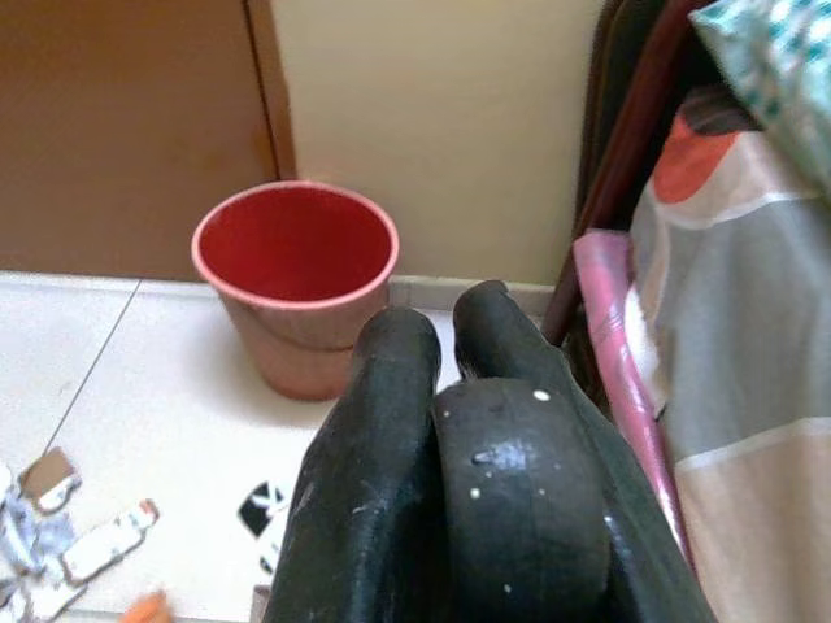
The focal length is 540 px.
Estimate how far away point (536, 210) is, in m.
0.866
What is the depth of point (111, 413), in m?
0.878
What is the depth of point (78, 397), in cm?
89.5
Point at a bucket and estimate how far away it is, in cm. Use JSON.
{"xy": [299, 256], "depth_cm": 91.8}
